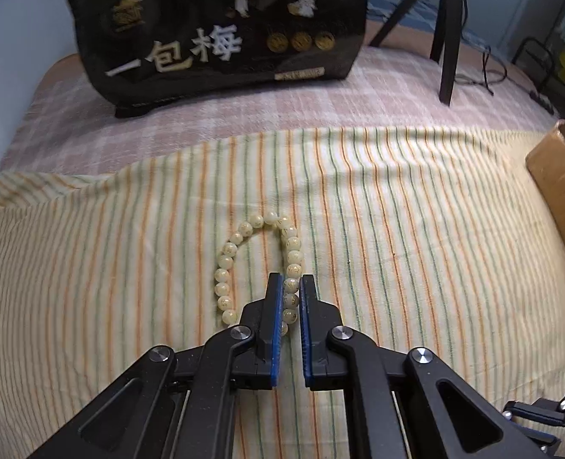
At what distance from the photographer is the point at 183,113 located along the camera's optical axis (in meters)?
0.188

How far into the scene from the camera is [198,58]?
164 millimetres

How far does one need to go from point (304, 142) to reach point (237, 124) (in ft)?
0.178

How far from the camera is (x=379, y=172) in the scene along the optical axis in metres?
0.166

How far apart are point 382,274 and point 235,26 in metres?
0.202

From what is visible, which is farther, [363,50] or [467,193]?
[363,50]

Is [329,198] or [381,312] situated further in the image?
[329,198]

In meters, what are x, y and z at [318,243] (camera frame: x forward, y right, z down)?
(0.145, 0.020, 0.008)

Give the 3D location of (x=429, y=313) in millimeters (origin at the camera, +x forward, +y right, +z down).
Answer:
(128, 84, 50)

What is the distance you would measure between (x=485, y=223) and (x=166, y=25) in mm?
282

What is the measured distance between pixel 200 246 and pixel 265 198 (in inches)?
1.86

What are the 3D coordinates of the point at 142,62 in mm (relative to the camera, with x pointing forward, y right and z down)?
(151, -110, -128)

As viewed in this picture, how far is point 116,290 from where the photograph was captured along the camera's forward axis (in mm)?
125

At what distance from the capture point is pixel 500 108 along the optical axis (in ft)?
0.758

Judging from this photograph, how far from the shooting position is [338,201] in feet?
0.510

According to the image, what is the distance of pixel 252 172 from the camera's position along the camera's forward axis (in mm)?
161

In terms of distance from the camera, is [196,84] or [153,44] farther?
[196,84]

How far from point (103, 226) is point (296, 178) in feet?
0.426

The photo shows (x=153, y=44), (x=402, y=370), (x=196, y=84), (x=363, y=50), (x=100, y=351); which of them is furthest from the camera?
(x=363, y=50)

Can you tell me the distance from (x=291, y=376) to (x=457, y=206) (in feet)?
0.516

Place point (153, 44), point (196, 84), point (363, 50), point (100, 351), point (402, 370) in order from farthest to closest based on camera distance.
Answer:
point (363, 50) > point (196, 84) > point (153, 44) > point (100, 351) > point (402, 370)

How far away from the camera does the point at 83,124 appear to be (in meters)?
0.186

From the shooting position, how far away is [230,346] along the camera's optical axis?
0.071m
